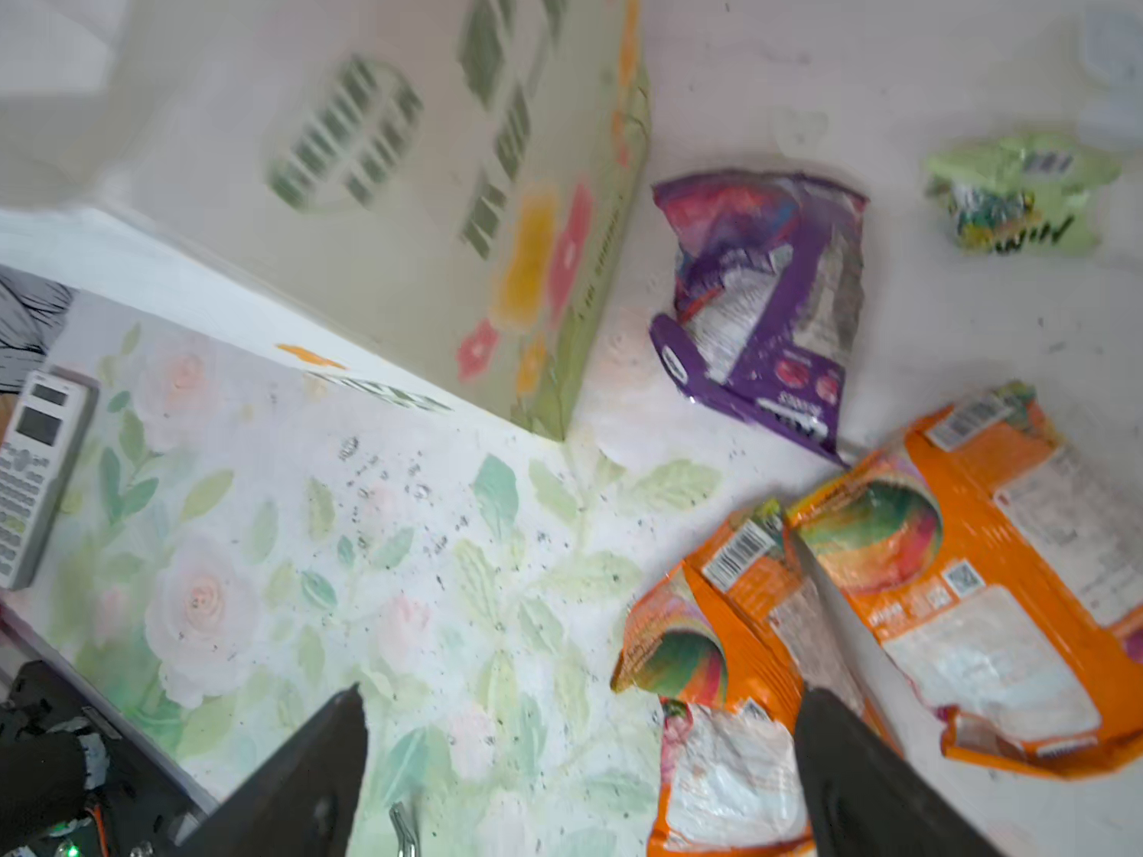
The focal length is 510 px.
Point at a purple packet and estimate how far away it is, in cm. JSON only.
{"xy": [751, 342], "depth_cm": 25.7}
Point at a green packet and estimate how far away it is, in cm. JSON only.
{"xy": [1017, 185], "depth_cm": 23.2}
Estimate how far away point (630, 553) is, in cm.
30.4
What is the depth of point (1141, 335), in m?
0.253
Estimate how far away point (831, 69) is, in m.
0.321
